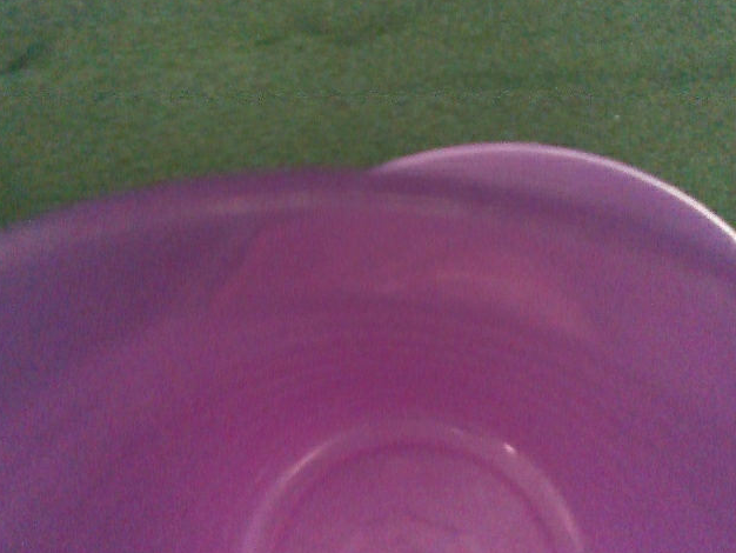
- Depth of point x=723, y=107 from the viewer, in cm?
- 16.8 cm
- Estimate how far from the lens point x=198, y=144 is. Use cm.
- 17.0 cm
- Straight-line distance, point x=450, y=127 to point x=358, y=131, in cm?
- 2.2 cm
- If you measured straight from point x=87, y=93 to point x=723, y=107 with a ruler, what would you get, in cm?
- 14.9 cm
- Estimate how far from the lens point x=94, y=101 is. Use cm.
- 17.0 cm
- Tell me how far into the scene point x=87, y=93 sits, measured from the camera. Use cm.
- 17.0 cm
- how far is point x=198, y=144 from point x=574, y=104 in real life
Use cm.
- 8.9 cm
